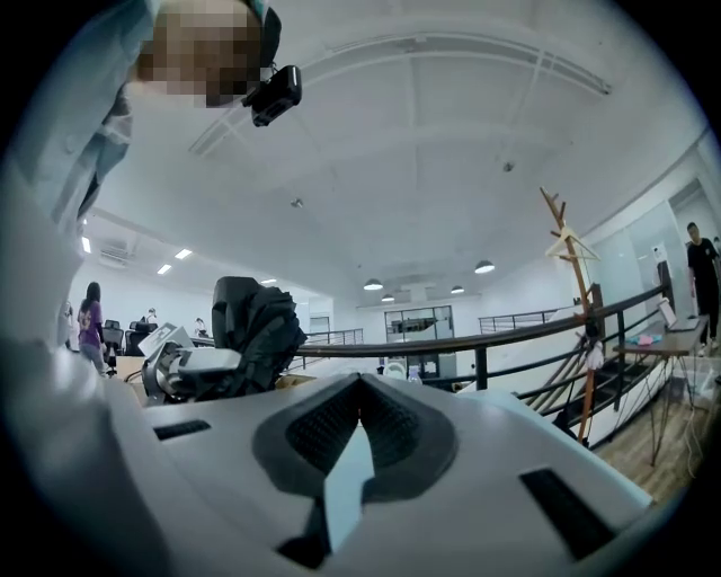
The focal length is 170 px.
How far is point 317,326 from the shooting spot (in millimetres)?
5378

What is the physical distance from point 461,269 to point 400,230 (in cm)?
336.1

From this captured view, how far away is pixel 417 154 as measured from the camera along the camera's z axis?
2203 mm

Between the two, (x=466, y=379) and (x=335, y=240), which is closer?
(x=466, y=379)

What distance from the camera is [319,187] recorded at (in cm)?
274.7

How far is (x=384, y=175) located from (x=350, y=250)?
2549mm

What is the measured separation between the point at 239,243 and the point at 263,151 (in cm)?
148.3

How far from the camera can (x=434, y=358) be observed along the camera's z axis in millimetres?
7158

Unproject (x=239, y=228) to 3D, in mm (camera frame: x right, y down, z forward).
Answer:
(-2043, -1011, 2340)

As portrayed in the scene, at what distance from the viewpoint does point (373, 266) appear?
5.830 m

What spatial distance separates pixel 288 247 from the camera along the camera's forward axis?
133.87 inches

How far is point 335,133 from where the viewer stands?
1825 mm

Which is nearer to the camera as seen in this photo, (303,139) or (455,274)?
(303,139)

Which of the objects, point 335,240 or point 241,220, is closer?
point 241,220

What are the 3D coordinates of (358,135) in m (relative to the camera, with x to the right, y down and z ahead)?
(-0.066, -2.148, 1.889)

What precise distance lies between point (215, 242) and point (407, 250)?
4.776 m

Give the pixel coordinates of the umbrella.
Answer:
(258,320)

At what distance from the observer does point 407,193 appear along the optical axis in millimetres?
3039
